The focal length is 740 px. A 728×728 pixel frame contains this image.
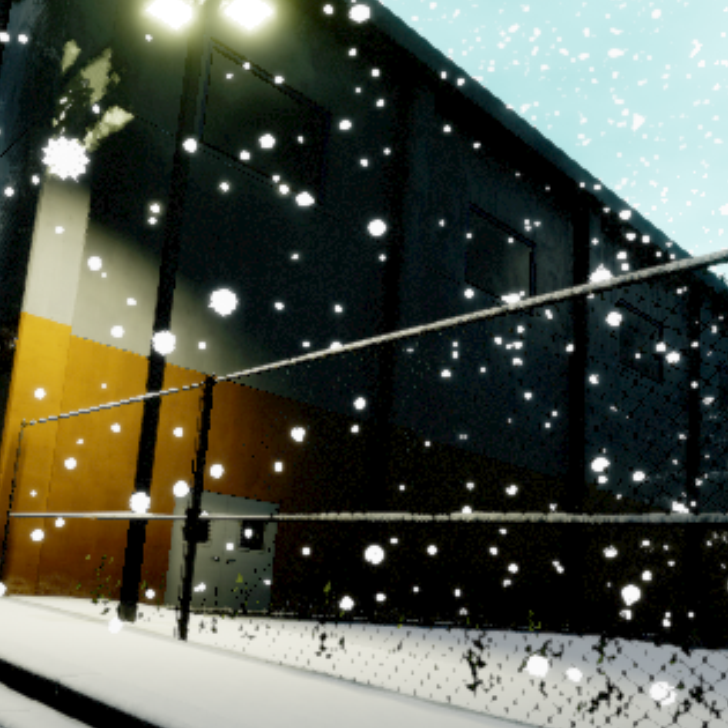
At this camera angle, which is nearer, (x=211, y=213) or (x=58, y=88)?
(x=58, y=88)

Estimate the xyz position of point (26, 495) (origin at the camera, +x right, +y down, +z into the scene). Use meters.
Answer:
(-5.93, 2.29, 12.00)

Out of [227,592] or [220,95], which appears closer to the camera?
[227,592]

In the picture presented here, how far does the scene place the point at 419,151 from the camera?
22.1 m

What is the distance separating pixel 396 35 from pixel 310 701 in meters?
19.7

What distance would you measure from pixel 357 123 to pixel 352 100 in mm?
611

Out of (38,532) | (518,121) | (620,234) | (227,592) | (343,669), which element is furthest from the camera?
(620,234)

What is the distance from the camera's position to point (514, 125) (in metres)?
25.2

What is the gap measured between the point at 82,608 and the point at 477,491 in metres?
14.6

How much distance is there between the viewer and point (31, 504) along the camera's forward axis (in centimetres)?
1203

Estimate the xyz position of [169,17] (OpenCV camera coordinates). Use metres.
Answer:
(-3.30, -5.67, 12.56)

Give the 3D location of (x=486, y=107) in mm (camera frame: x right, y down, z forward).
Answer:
(3355, -7493, 24084)

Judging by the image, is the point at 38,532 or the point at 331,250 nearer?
the point at 38,532

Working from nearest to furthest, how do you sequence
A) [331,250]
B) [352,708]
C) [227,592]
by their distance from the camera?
[352,708]
[227,592]
[331,250]

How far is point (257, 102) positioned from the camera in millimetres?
18550

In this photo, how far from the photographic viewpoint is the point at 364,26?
67.5 feet

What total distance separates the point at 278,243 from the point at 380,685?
13607mm

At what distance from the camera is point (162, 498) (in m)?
14.6

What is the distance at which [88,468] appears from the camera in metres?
13.5

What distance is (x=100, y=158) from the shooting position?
14.8 metres

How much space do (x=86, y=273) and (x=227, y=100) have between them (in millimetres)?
6077

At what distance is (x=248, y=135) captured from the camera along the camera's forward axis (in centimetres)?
1816

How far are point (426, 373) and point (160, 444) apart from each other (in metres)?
9.26
